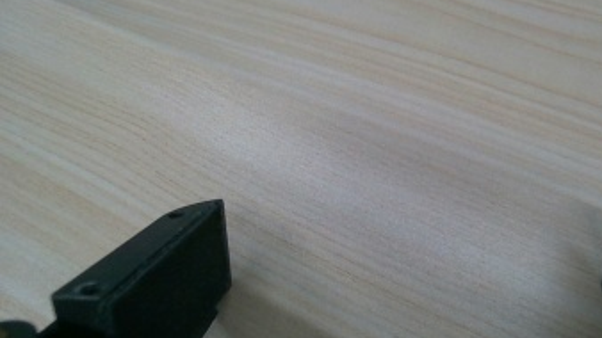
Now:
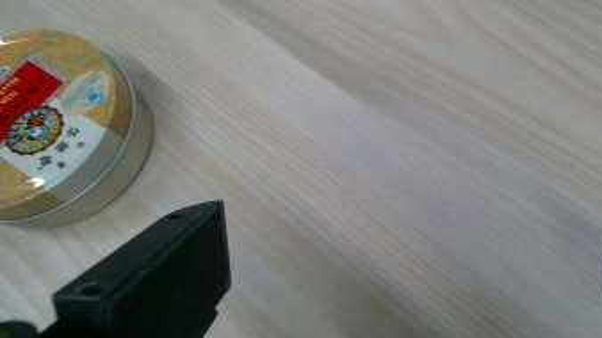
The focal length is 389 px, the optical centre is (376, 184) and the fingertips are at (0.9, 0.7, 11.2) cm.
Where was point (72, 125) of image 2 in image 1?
out of view
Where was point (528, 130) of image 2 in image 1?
[370, 47]
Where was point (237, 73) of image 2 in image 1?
[21, 44]
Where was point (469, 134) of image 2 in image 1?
[303, 61]
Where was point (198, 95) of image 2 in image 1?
out of view
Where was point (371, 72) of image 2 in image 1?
[187, 20]
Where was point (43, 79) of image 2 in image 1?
out of view
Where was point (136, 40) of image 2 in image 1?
out of view
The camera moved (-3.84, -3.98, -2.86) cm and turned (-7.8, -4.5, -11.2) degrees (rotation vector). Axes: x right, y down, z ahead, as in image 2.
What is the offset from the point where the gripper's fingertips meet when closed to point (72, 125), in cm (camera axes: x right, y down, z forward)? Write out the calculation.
Match in image 1: out of view, so can't triangulate
Depth by eye ≈ 12.7 cm
Right of the camera ≈ -10.1 cm
Down from the camera ≈ -2.0 cm
Offset = (right, down, depth) - fingertips = (-10.1, -2.0, 12.7) - (0.9, 0.7, 11.2) = (-11.0, -2.7, 1.5) cm
If I closed now, would that point be between the fingertips? no
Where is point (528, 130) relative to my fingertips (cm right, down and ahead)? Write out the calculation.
Match in image 1: (370, 47)
Lens distortion: small
With the camera's turn undone = (370, 47) rotated by (7.8, 4.5, 11.2) degrees = (435, -12)
Shift in y = -12 - 130 = -142 px
Pixels from centre = -12 - 184 = -196 px
Depth = (focal length * move down - pixels from centre * move ahead) / shift = (389 * (-3.98) - (-196) * (-2.86)) / (-142) = (-1548.22 - 560.56) / (-142) = -2108.78 / (-142) = 14.9 cm
Right of the camera = (x - centre x) * depth / focal length = (528 - 376) * 14.9 / 389 = 5.8 cm
Down from the camera = (y - centre y) * depth / focal length = (130 - 184) * 14.9 / 389 = -2.1 cm
Offset = (right, down, depth) - fingertips = (5.8, -2.1, 14.9) - (0.9, 0.7, 11.2) = (4.9, -2.8, 3.7) cm
If I closed now, would that point be between the fingertips? no
